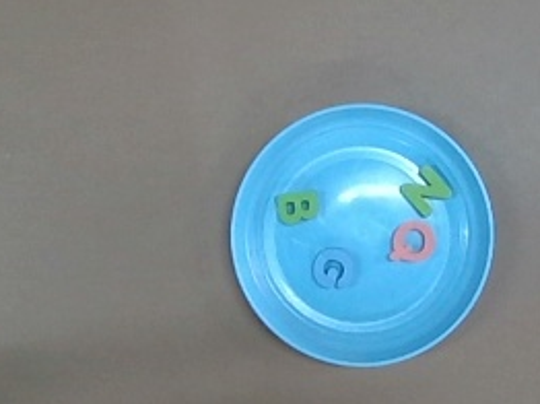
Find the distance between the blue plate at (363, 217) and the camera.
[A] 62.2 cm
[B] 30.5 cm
A
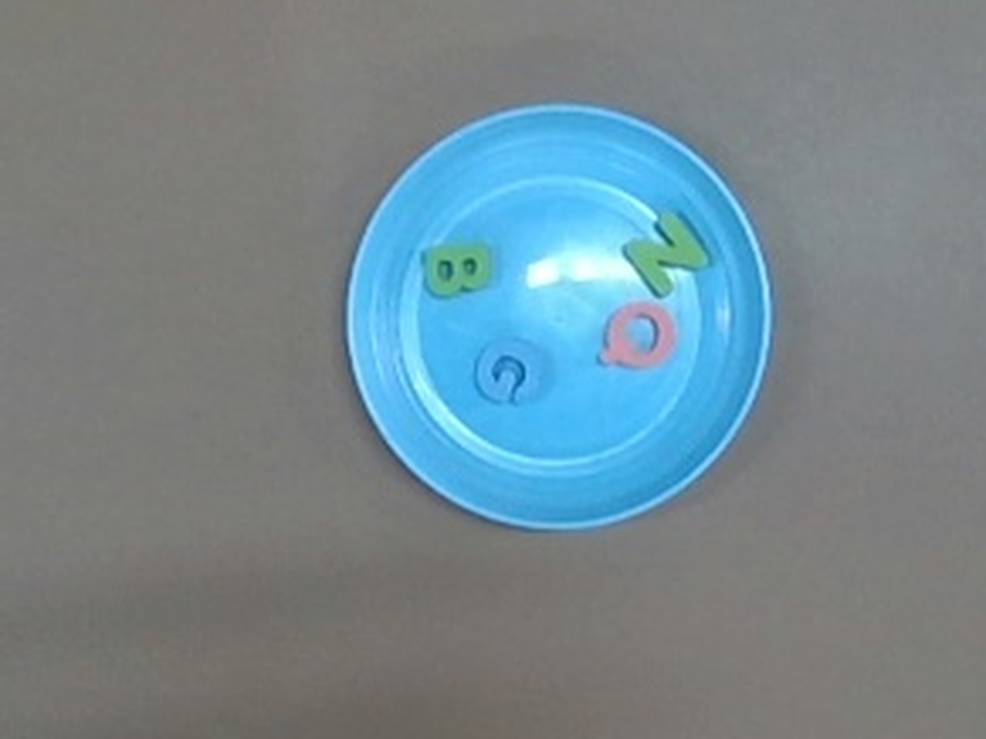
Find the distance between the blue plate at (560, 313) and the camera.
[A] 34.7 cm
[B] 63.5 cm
B
